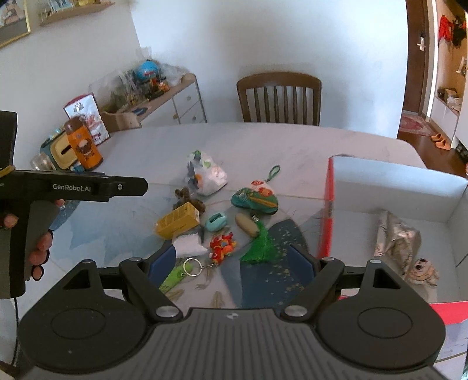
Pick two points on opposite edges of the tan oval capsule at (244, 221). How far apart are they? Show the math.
Real size ≈ 5.4 cm
Endpoints: (236, 213), (258, 236)
Size in pixels = √((258 - 236)² + (236 - 213)²) = 32 px
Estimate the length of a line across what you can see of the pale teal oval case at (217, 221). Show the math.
Real size ≈ 4.2 cm
Endpoints: (206, 229), (226, 216)
Size in pixels = √((226 - 206)² + (229 - 216)²) = 24 px
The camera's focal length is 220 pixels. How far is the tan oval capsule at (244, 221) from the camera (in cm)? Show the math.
Depth = focal length × real size / size in pixels = 220 × 5.4 / 32 = 37.1 cm
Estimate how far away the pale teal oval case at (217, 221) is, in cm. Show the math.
Depth = focal length × real size / size in pixels = 220 × 4.2 / 24 = 38.5 cm
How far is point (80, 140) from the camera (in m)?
0.573
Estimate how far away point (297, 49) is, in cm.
96.4
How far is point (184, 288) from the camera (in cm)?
30.5
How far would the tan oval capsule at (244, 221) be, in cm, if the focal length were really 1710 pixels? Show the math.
Depth = focal length × real size / size in pixels = 1710 × 5.4 / 32 = 288.6 cm
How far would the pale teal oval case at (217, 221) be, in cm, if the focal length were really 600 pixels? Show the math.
Depth = focal length × real size / size in pixels = 600 × 4.2 / 24 = 105.0 cm
